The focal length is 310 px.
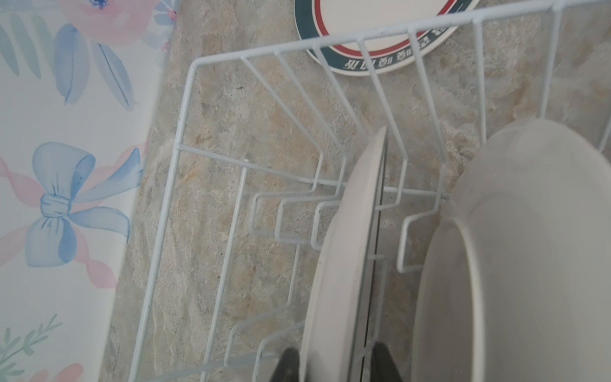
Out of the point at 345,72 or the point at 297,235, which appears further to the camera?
the point at 297,235

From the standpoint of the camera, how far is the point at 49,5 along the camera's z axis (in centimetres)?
38.4

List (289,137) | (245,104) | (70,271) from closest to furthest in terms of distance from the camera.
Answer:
(289,137) < (245,104) < (70,271)

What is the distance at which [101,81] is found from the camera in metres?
0.43

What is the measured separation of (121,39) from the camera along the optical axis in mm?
446

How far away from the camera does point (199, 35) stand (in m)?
0.42

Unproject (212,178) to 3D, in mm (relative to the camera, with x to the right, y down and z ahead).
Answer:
(-104, -14, 365)

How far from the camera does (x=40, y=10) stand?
14.90 inches

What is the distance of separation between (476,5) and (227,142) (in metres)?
0.27

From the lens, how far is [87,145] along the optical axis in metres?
0.43

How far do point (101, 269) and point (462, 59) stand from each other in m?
0.50

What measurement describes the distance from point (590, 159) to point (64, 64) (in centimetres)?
50.7

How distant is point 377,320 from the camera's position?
8.95 inches

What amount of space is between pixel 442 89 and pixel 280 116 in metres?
0.16

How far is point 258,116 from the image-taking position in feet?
1.11

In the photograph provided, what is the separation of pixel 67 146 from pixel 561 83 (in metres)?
0.51

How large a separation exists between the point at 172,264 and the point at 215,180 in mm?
109

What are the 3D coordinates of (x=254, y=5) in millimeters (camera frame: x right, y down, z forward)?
(-58, -203, 366)

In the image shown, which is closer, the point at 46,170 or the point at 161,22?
the point at 46,170

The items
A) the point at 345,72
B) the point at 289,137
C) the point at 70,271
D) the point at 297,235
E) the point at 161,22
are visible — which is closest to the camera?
the point at 345,72

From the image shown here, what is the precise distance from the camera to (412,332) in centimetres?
21.8

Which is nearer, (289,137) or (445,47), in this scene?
(445,47)

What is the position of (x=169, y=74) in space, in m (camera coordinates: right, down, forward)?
(-0.185, -0.151, 0.444)
